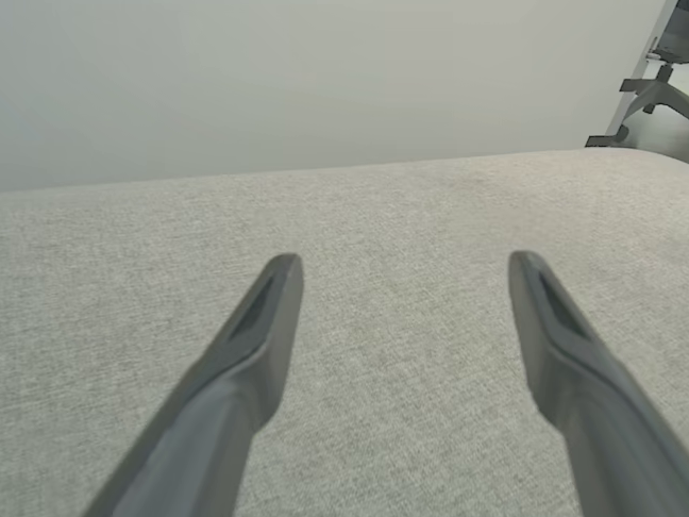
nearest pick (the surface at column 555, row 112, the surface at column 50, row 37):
The surface at column 50, row 37
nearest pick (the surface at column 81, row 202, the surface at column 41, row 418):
The surface at column 41, row 418
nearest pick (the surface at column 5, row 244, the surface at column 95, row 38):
The surface at column 5, row 244
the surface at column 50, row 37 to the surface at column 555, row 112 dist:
563 mm
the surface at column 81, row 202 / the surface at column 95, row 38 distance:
227 mm
